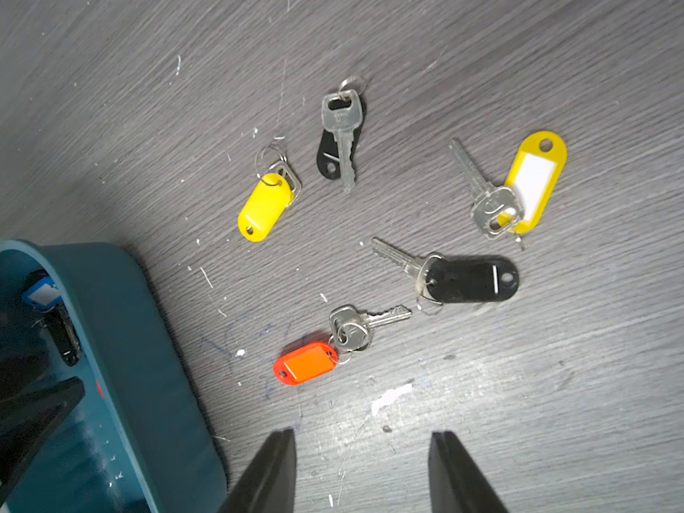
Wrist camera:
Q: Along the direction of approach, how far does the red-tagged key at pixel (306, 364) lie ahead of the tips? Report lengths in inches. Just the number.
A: 4.8
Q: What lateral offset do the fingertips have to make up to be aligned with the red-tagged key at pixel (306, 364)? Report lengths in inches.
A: 1.8 left
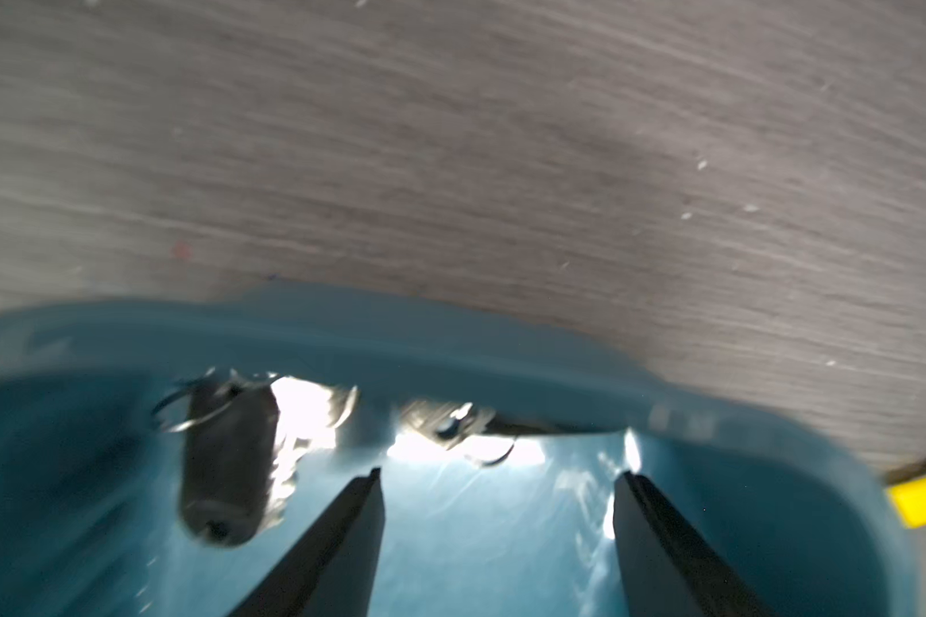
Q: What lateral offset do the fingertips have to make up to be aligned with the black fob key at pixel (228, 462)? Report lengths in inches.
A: 2.5 left
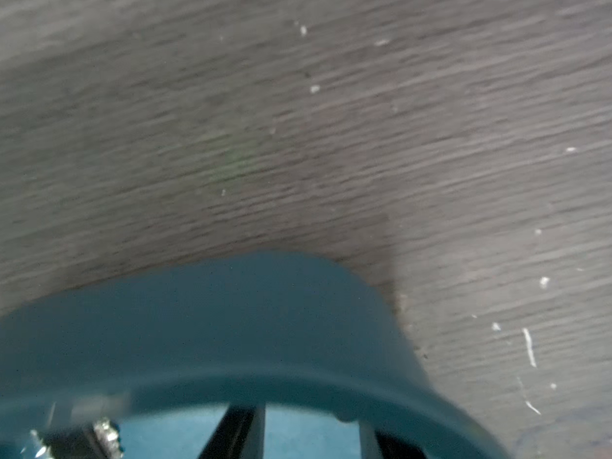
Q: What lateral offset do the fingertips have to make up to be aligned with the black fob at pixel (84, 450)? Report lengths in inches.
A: 3.4 left
